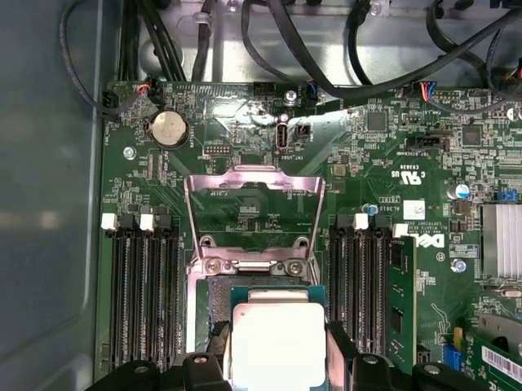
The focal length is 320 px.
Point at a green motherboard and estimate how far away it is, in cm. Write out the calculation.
Position in the image: (404, 166)
Opposite edges: (104, 230), (483, 230)
Size in pixels = 483 - 104 = 379 px
Real size ≈ 21.9 cm
Distance = focal length · real size / size in pixels = 320 · 21.9 / 379 = 18.5 cm
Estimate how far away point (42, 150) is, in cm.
14.1
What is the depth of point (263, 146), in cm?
19.3
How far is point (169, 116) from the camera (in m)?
0.186
